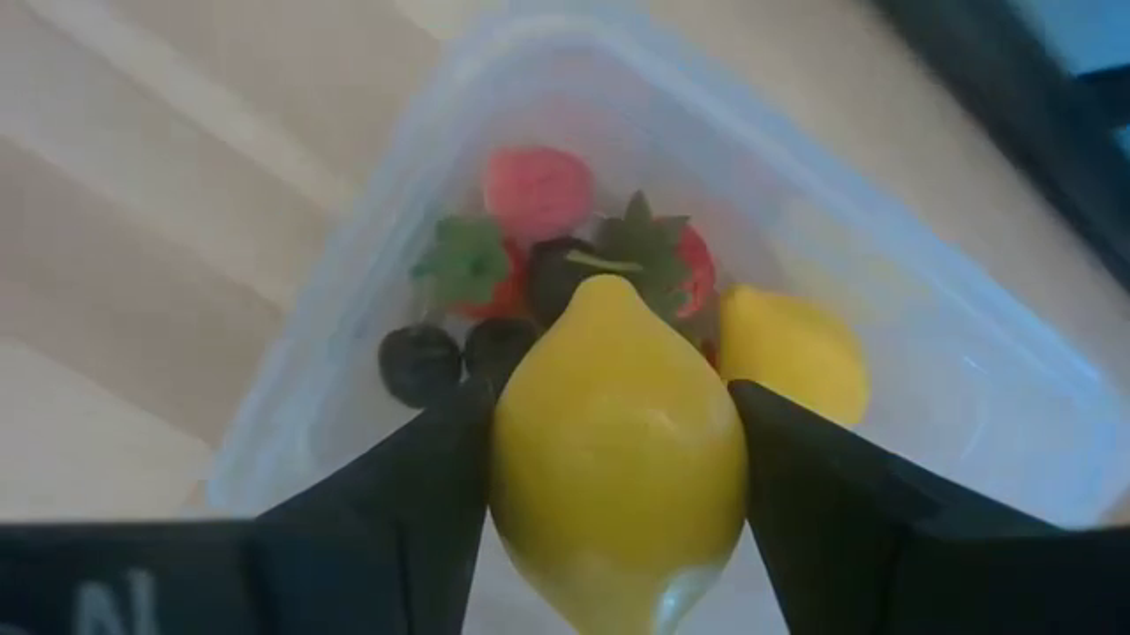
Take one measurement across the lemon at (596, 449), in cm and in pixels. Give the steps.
Actual size ≈ 4.5 cm
Edges: (515, 371), (720, 570)
Size in the image = √((720 − 515)² + (570 − 371)²) = 286 px
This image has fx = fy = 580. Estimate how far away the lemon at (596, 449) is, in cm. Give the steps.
Depth = focal length × actual size ÷ size in the image = 580 × 4.5 ÷ 286 = 9.1 cm
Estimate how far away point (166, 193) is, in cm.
16.2
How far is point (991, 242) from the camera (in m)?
0.211
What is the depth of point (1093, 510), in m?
0.248
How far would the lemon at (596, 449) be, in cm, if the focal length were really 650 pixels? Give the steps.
Depth = focal length × actual size ÷ size in the image = 650 × 4.5 ÷ 286 = 10.2 cm
